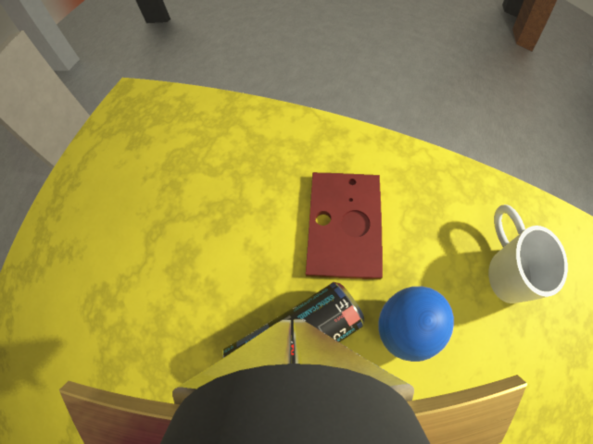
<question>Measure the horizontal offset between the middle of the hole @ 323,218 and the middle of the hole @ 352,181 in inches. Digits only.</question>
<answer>2.3</answer>
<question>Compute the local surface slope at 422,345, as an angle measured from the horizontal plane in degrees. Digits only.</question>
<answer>36</answer>
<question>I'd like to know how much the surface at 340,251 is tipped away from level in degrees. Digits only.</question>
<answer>0</answer>
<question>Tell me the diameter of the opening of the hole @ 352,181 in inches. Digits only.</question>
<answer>0.4</answer>
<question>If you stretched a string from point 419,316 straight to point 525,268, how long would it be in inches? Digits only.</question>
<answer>7.6</answer>
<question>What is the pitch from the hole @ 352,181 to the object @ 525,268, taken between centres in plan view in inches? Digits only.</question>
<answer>9.1</answer>
